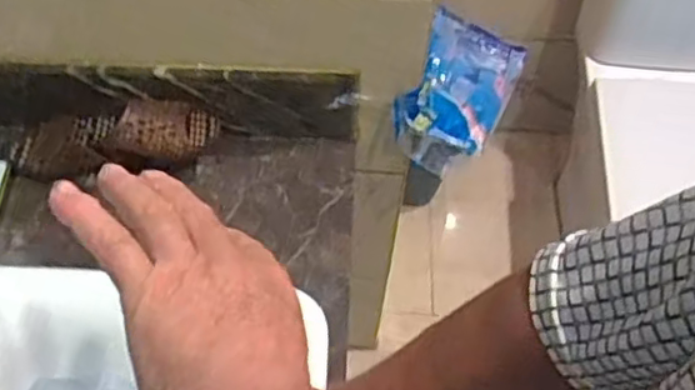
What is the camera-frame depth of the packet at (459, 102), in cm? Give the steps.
Opposite edges: (485, 29), (420, 168)
True size across the line of sight ≈ 19.5 cm
Apparent size = sqrt((485 - 420)^2 + (168 - 29)^2) = 153 px
Focal length ≈ 750 px
Depth = focal length * true size / apparent size = 750 * 19.5 / 153 = 95.6 cm
